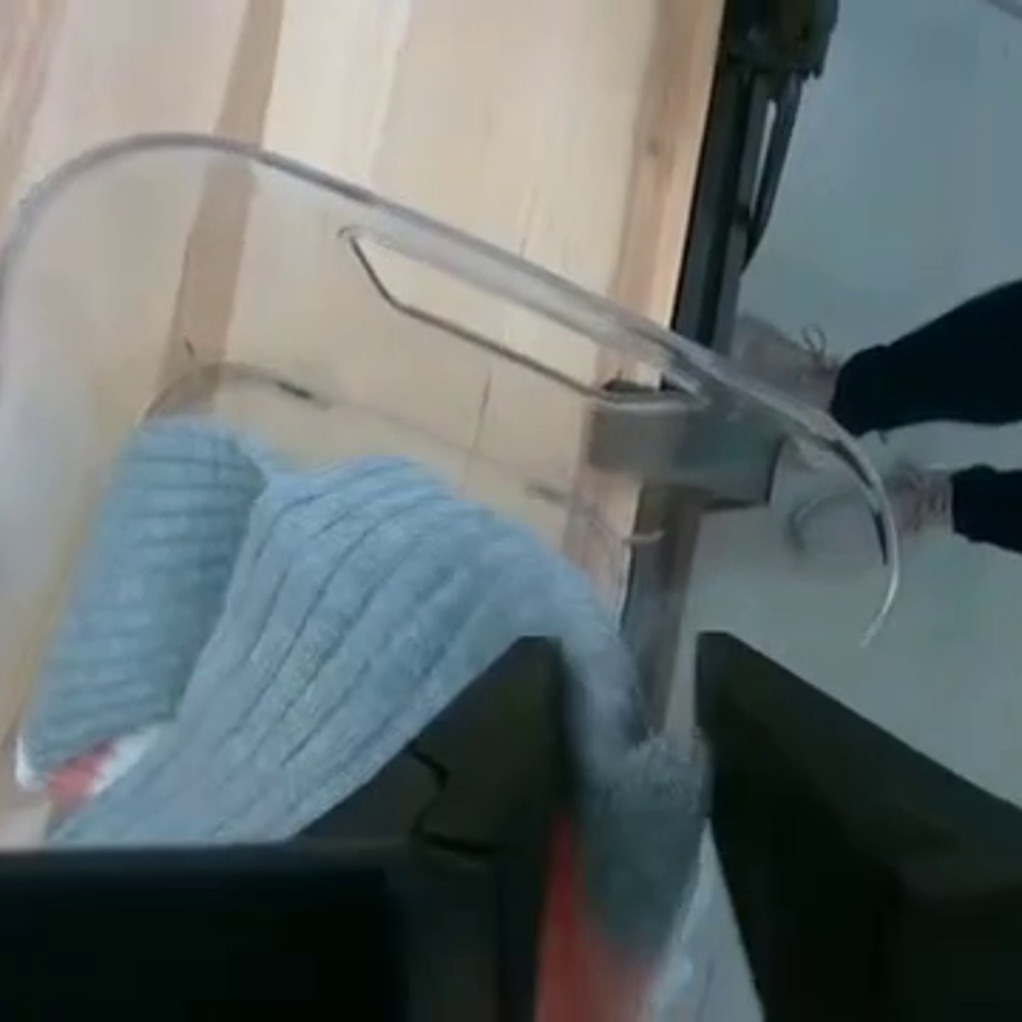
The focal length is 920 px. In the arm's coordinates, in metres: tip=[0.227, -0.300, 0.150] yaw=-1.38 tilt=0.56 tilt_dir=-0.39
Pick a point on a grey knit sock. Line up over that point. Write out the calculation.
Grey knit sock: at (347, 614)
Going straight down, the gripper lands at: (403, 651)
Error right in the picture ≈ -0.030 m
Error up in the picture ≈ 0.008 m
Picture right, in the arm's axes = (cos(yaw), sin(yaw)) = (cos(-1.38), sin(-1.38)) = (0.190, -0.982)
Picture up, in the arm's axes = (-sin(yaw), cos(yaw)) = (0.982, 0.190)
Move = error right × picture right + error up × picture up = -0.030 × (0.190, -0.982) + 0.008 × (0.982, 0.190) = (0.002, 0.031) m
Target = tip + move = (0.227, -0.300) + (0.002, 0.031) = (0.229, -0.269) m
Distance to move = √(0.002² + 0.031²) = 0.031 m
Already lined up (within 0.02 m)? 0.031 ≥ 0.02, so no
